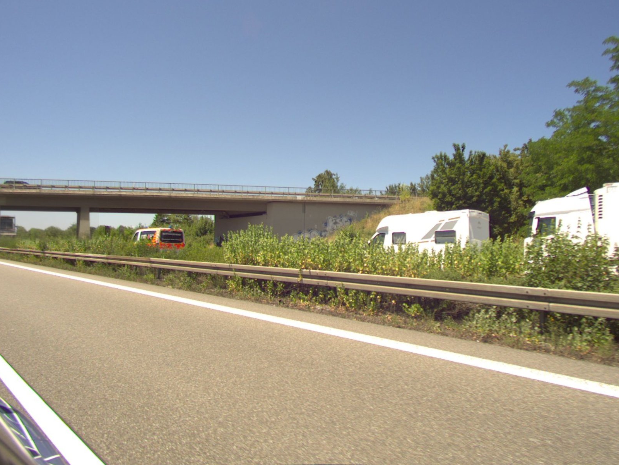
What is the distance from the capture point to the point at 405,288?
6.63 m

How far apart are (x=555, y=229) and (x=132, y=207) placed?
142 feet

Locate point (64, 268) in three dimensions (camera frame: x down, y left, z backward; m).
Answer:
(1.66, 11.48, -18.71)

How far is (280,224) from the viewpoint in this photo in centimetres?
4312

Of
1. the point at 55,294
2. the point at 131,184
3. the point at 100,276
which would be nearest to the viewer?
the point at 55,294

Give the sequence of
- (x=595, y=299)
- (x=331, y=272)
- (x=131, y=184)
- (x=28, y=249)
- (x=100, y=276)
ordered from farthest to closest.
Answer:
(x=131, y=184) → (x=28, y=249) → (x=100, y=276) → (x=331, y=272) → (x=595, y=299)

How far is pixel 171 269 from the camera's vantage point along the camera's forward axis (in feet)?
40.3

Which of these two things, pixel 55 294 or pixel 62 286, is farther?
pixel 62 286

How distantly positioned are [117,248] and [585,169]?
26.6 metres

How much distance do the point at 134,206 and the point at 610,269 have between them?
44205 millimetres

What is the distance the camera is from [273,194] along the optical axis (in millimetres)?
43401

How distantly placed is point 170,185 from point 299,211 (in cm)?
1384

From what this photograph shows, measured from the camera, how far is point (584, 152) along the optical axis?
2551 cm

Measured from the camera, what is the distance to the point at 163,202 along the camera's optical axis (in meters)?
43.1

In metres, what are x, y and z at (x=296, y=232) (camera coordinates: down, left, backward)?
(-0.02, 1.38, -43.28)

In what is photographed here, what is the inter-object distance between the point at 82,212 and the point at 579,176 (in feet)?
165

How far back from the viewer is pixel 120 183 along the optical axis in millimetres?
41148

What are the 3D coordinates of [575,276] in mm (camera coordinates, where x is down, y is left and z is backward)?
(634, -4000, -5629)

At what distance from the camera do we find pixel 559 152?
2747 cm

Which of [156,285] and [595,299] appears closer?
[595,299]

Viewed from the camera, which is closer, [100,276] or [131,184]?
[100,276]

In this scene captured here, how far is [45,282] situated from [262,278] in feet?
28.9

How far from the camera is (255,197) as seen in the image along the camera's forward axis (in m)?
42.1
